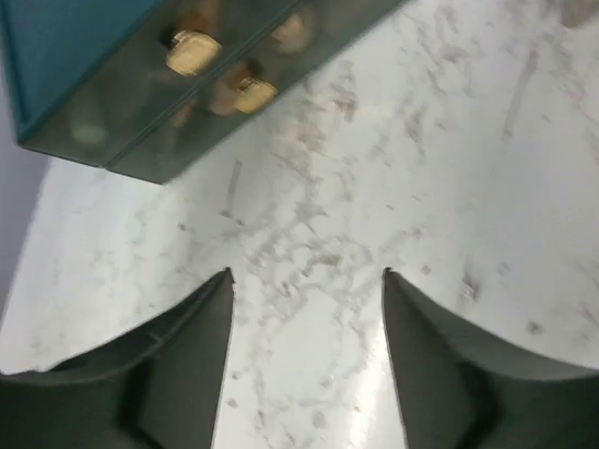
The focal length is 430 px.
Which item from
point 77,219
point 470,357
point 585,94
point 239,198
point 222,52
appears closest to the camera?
point 470,357

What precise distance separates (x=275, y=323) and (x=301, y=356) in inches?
1.51

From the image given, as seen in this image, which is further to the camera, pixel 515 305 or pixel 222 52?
pixel 222 52

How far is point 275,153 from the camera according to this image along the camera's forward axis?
0.423m

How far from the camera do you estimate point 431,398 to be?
0.090 m

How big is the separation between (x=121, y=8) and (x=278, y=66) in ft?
0.429

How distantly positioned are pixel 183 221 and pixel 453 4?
13.30 inches

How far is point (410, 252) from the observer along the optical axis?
0.343 meters

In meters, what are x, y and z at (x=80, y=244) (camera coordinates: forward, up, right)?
(0.561, -0.025, -0.284)

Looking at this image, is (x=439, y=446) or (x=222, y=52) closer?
(x=439, y=446)

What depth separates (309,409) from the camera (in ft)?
1.206

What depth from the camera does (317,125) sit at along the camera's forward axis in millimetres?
404

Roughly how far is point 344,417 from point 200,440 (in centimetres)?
27.4

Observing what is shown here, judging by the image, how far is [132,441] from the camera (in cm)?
6.7

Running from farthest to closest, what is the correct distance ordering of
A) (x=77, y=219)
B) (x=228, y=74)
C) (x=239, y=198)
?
1. (x=77, y=219)
2. (x=239, y=198)
3. (x=228, y=74)

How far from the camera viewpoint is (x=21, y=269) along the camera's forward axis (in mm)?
621

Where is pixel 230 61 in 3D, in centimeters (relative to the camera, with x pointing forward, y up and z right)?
(35.4, 13.5, -5.7)

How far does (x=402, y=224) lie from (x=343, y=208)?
0.056 metres

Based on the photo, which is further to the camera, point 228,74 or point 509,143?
point 228,74

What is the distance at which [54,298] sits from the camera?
573 millimetres

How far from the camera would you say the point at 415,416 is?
10.4 cm

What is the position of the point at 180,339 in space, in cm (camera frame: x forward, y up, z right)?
(9.2, -2.4, -2.5)

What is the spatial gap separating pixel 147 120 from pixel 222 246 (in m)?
0.141
